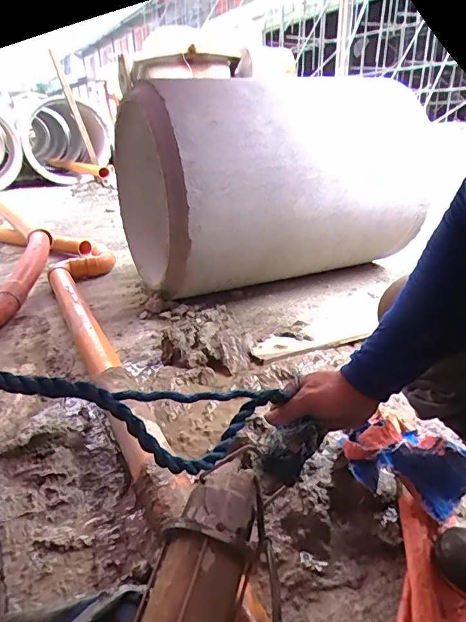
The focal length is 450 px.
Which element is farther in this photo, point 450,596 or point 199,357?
point 199,357

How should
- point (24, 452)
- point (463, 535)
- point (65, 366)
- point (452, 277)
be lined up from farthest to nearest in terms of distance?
point (65, 366) > point (24, 452) > point (463, 535) > point (452, 277)

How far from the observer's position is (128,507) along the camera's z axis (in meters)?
0.782

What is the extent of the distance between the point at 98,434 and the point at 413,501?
628mm

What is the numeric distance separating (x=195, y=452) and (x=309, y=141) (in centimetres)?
108.8

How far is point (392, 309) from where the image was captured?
521 millimetres

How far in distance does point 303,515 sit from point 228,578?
0.730 feet

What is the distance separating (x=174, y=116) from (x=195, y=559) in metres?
1.184

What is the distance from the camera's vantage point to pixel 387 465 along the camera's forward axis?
28.74 inches

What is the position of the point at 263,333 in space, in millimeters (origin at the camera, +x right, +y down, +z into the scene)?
(96, 70, 1412)

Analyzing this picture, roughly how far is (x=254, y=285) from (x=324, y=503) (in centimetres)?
105.0

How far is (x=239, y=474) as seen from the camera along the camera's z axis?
57.5 centimetres

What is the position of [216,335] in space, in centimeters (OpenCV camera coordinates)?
(-4.3, 6.3, 116.5)

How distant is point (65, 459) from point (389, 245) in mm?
1375

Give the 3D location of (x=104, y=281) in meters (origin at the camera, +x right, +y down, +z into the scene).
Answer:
(-0.536, -0.125, 1.875)

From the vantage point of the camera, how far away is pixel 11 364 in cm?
124.0

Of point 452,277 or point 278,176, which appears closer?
point 452,277

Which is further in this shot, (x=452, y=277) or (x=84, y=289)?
(x=84, y=289)

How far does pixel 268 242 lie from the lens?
1.444m

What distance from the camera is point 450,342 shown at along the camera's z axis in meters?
0.492

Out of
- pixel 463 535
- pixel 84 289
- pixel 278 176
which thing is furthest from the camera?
pixel 84 289

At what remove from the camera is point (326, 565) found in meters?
0.662

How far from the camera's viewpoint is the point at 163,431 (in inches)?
36.90
